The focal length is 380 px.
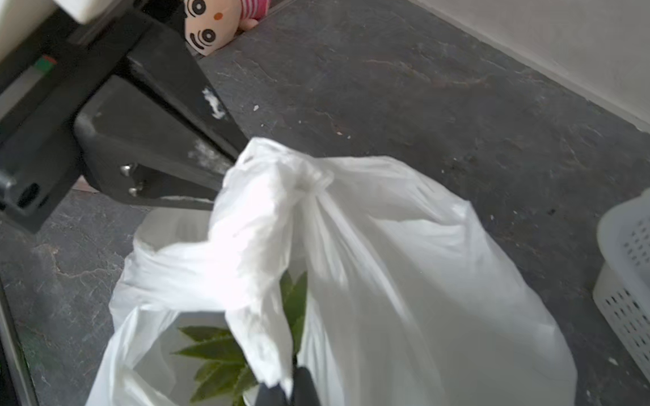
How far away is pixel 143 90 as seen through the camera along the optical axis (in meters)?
0.123

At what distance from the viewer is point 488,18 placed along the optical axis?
57.9 cm

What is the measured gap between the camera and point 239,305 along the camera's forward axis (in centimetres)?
9.7

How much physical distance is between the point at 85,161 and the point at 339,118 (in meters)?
0.423

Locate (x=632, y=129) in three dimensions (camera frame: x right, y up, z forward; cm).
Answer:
(37.1, 8.7, 48.9)

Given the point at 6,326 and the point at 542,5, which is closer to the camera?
the point at 6,326

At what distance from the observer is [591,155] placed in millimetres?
476

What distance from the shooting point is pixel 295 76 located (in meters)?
0.568

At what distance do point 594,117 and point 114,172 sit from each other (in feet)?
1.839

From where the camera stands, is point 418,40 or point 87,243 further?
point 418,40

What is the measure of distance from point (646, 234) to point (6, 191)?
0.436 m

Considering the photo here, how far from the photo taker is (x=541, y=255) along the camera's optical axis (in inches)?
16.63

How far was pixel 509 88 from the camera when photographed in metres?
0.531

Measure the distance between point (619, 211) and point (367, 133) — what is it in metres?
0.272

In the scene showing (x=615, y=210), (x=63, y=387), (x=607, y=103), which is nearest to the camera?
(x=615, y=210)

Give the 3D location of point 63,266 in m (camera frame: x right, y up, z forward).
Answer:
(-0.311, -0.070, 0.437)

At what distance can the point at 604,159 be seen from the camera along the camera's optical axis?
47.1cm

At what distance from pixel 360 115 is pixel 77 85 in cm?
44.2

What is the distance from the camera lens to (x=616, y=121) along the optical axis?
1.624 ft

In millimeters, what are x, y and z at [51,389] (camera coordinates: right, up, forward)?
(-276, -174, 379)

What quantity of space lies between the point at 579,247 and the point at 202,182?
0.426 m

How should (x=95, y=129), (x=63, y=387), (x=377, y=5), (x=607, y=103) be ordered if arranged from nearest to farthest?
(x=95, y=129) < (x=63, y=387) < (x=607, y=103) < (x=377, y=5)

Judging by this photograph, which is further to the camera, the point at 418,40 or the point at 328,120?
the point at 418,40
